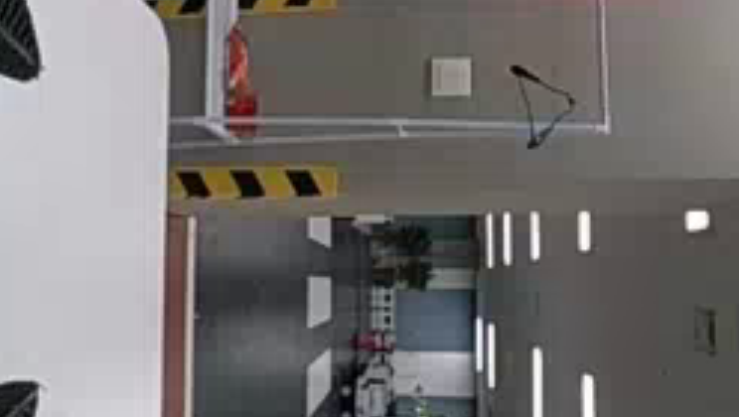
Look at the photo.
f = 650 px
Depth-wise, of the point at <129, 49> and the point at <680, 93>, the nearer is the point at <129, 49>.
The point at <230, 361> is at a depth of 3.76 m.
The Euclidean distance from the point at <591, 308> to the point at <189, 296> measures 4.33 m.
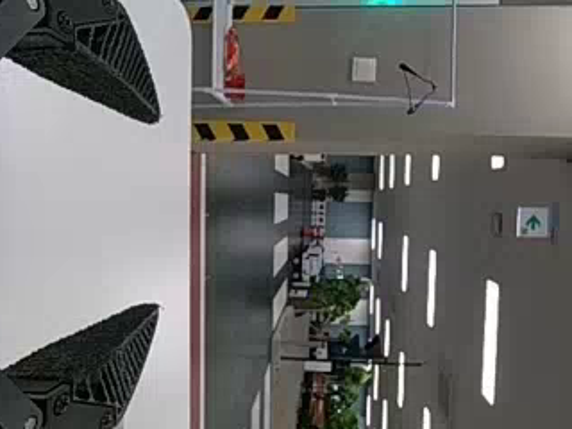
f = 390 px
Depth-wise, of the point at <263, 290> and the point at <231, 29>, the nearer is the point at <231, 29>.
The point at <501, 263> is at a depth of 3.73 m.
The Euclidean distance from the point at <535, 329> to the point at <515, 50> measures 2.31 m.
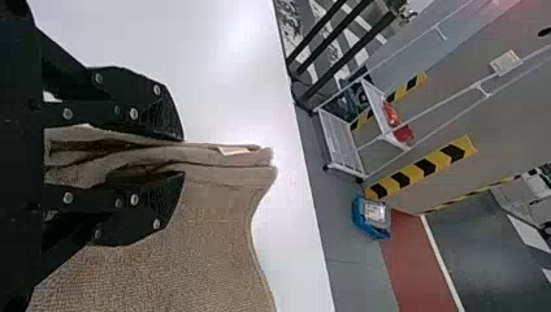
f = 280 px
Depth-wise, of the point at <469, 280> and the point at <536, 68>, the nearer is the point at <536, 68>.
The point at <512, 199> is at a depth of 5.24 m.
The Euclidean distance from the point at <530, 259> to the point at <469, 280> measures 2.90 m.
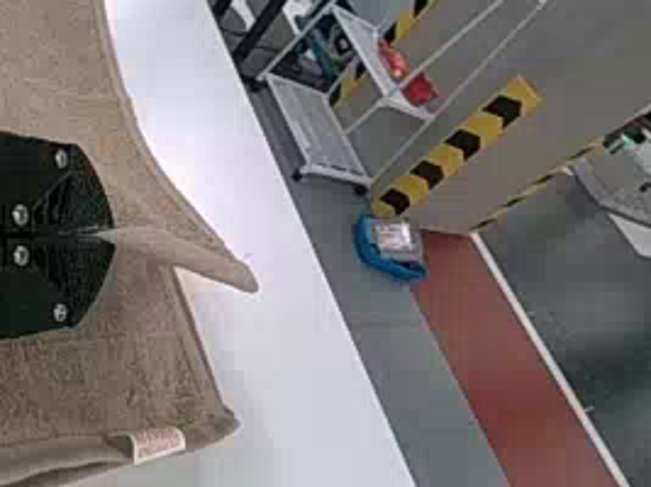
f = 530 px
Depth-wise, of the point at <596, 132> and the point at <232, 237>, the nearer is the point at <232, 237>.
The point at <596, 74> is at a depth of 1.96 m.
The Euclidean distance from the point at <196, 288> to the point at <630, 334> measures 4.17 m.
